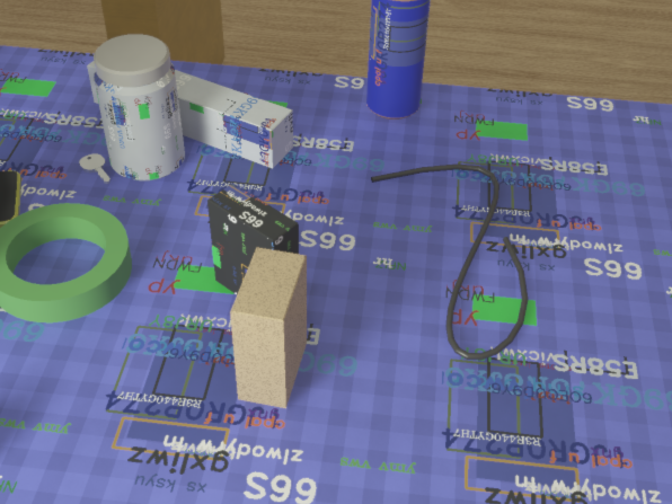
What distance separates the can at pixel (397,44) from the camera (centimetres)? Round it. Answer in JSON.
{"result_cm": 82}
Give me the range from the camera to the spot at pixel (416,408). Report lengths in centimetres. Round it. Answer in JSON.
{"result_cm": 64}
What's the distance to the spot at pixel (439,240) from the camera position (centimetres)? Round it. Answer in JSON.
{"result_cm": 76}
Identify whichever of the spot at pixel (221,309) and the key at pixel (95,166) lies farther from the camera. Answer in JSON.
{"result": "key at pixel (95,166)"}
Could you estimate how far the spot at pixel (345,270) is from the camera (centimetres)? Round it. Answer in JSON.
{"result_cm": 73}
